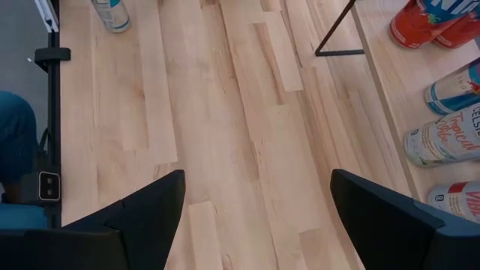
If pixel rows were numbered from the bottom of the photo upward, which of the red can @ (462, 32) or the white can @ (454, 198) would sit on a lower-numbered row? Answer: the white can
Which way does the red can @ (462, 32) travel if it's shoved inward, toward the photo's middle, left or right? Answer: left
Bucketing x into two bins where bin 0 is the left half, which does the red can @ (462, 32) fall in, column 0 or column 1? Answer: column 1
